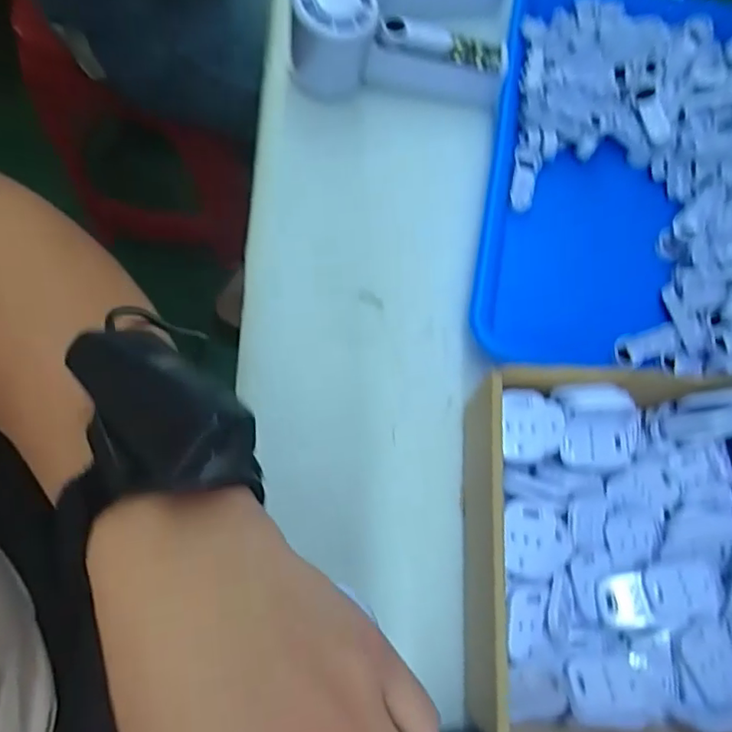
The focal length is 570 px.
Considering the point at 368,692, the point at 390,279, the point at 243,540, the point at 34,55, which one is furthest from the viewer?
the point at 34,55

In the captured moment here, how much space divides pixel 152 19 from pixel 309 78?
367 millimetres

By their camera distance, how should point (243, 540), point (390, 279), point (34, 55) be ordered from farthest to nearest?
point (34, 55)
point (390, 279)
point (243, 540)

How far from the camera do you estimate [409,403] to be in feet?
1.211

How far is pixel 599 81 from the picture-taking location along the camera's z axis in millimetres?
435

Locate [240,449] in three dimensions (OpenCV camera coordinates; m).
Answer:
(-0.041, 0.028, 0.189)

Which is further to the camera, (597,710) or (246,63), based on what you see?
(246,63)

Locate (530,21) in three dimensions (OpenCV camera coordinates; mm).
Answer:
(121, -250, 437)

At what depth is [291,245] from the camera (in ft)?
1.340

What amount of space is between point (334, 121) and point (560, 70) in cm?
17.1

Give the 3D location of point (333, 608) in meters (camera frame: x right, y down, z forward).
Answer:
(-0.012, 0.089, 0.203)

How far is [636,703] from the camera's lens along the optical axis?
0.907ft

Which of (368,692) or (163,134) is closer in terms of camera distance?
(368,692)

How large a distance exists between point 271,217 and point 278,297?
61 millimetres

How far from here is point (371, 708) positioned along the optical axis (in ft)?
0.605

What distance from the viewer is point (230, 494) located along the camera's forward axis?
0.213 meters

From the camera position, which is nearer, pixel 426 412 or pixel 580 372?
pixel 580 372

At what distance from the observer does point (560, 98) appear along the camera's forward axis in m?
0.431

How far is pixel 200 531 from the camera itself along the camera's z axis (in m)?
0.202

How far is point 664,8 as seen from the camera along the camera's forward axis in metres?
0.463

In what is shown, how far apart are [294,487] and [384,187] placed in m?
0.221

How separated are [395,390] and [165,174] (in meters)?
0.818

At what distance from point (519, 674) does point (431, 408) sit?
161 mm
